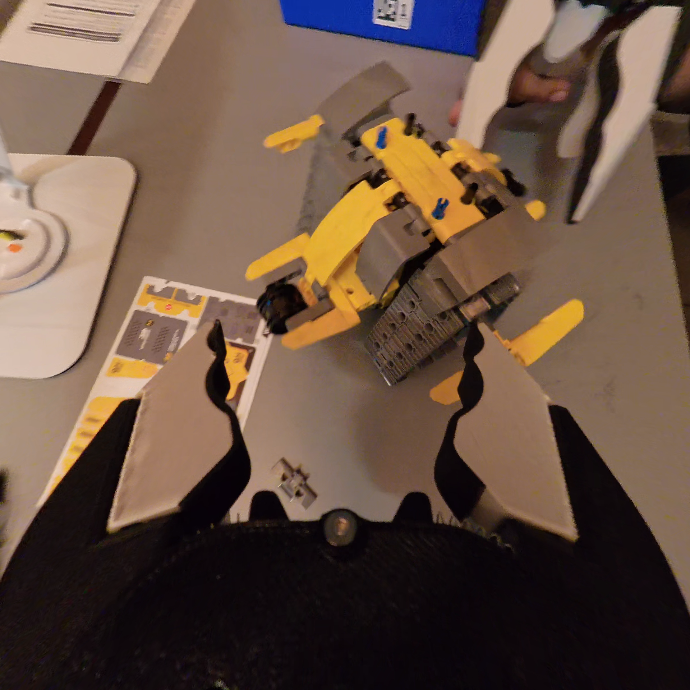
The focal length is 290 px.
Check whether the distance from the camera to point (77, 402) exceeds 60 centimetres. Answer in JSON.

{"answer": false}

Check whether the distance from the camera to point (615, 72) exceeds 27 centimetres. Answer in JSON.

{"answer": false}

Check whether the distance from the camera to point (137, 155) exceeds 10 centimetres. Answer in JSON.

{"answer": true}

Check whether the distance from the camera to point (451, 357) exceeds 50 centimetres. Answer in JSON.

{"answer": false}

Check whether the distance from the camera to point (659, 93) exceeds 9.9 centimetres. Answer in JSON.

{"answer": true}

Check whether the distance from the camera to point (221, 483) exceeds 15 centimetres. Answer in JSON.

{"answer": false}

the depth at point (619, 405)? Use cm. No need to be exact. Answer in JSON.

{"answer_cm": 23}

